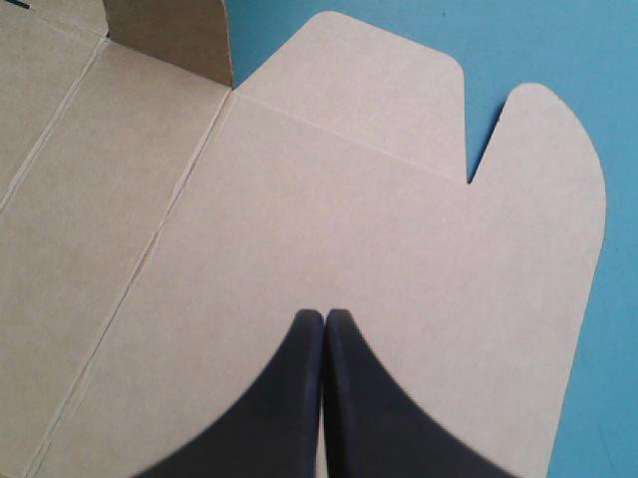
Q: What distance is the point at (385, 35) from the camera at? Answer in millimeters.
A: It's 378 millimeters away.
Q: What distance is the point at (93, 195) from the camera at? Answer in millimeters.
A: It's 321 millimeters away.
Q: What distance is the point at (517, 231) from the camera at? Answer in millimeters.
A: It's 342 millimeters away.
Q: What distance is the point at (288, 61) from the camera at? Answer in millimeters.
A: It's 364 millimeters away.
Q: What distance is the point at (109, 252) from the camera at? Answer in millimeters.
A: It's 311 millimeters away.
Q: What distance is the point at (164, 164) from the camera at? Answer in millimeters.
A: It's 332 millimeters away.
